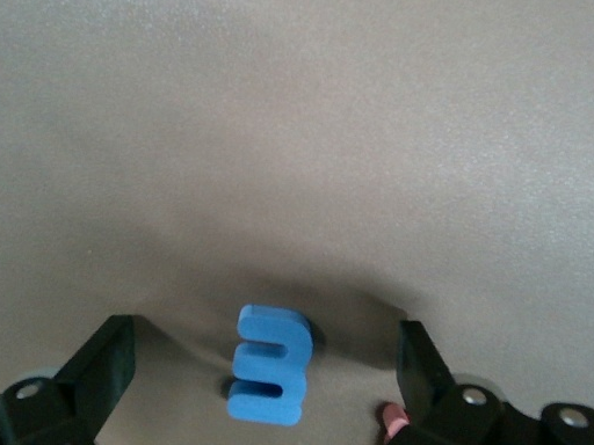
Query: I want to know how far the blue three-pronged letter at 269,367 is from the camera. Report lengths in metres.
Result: 0.14 m from the camera.
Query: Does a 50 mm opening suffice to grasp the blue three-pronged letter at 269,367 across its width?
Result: yes
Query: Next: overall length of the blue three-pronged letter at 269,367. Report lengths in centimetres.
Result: 4 cm, roughly.
